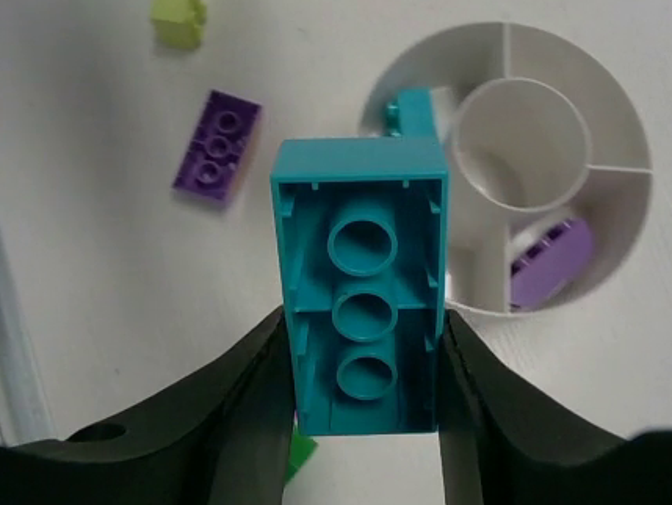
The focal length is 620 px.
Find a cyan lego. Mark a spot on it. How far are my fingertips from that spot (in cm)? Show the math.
Where the fingertips would meet: pixel (369, 323), depth ≈ 14.9 cm
Cyan lego: pixel (362, 287), depth ≈ 12.0 cm
Forward = object depth - fingertip depth = 12.0 - 14.9 = -2.9 cm
Right of the fingertips ≈ 0.0 cm
Down from the fingertips ≈ -1.0 cm
Distance = √(forward² + right² + down²) = √((-2.9)² + 0.0² + (-1.0)²) = 3.1 cm
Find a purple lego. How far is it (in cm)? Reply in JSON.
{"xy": [552, 261], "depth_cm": 32.1}
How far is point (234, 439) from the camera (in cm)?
8.5
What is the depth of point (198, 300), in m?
0.358
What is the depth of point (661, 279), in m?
0.389
